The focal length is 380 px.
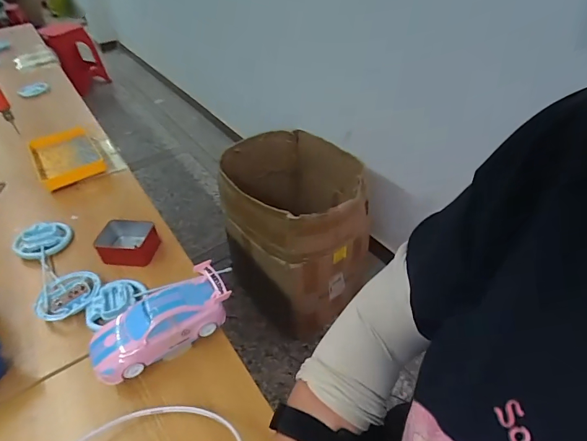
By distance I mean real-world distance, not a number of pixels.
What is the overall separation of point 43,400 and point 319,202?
3.117ft

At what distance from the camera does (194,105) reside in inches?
72.72

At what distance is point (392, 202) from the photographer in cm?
116.5

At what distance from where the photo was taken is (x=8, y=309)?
647 millimetres

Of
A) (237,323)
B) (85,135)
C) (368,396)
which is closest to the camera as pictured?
(368,396)

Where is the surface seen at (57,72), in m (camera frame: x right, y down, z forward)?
(-0.758, -0.474, 1.207)

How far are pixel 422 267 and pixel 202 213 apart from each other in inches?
56.82

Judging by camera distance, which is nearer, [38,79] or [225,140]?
[38,79]

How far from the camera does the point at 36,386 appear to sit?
541 mm

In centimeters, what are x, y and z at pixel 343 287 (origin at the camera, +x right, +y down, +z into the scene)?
(16.9, 22.5, 127.3)

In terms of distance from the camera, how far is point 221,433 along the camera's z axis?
480mm

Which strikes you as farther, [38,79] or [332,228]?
[38,79]

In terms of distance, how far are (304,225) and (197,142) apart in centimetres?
96.1

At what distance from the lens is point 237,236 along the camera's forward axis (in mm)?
1201

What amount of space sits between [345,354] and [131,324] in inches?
12.86

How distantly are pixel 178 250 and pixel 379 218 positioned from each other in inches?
27.39

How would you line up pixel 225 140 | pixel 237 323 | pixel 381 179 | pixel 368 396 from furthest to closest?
pixel 225 140 → pixel 237 323 → pixel 381 179 → pixel 368 396

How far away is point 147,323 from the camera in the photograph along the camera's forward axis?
0.508 metres

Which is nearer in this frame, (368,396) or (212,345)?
(368,396)

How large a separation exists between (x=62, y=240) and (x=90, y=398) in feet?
1.075

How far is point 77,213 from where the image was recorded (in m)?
0.791

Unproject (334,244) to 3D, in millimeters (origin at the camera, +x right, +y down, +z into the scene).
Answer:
(121, 72, 1104)

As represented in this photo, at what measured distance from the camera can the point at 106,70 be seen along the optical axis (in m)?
2.044
